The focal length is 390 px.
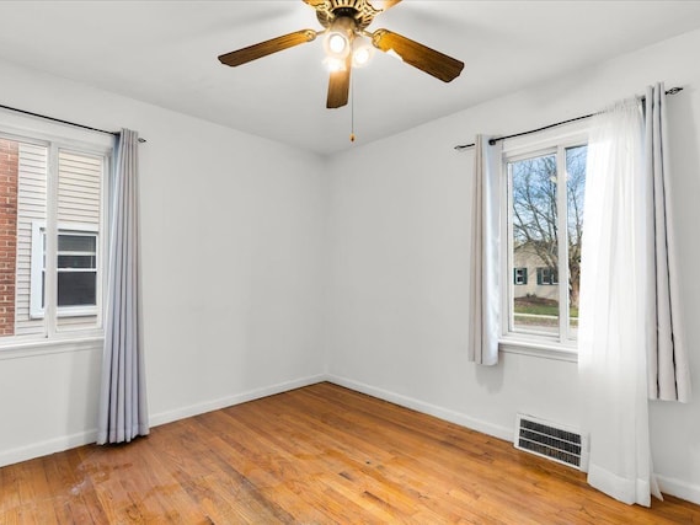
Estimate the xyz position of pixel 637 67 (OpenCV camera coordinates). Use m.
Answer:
(1.79, -1.22, 2.45)

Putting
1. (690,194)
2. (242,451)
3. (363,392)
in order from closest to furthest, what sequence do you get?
(690,194) → (242,451) → (363,392)

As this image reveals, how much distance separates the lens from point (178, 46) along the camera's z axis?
7.90 feet

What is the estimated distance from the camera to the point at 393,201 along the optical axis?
154 inches

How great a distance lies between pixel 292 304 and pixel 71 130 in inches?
96.1

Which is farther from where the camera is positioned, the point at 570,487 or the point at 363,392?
the point at 363,392

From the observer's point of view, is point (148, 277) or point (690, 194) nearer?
point (690, 194)

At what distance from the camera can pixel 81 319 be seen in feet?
9.90

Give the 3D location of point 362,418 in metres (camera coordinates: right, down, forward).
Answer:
(0.11, 1.36, 3.43)

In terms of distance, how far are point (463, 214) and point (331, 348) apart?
2190 millimetres

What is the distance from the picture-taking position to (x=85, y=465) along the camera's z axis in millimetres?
2575

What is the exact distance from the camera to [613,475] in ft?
7.48

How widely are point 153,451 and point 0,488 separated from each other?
2.66ft

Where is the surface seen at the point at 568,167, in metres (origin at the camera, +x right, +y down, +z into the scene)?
(1.59, -0.69, 2.86)

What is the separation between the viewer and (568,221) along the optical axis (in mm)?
2856

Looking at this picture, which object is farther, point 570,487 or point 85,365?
point 85,365

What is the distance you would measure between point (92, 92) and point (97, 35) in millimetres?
777

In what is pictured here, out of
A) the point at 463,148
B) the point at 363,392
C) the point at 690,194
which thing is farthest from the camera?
the point at 363,392

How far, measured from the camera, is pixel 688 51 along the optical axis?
90.0 inches

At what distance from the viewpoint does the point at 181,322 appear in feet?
11.2

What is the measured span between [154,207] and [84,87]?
969 millimetres

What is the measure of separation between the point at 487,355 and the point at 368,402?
138cm

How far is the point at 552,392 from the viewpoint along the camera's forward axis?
2.79 m
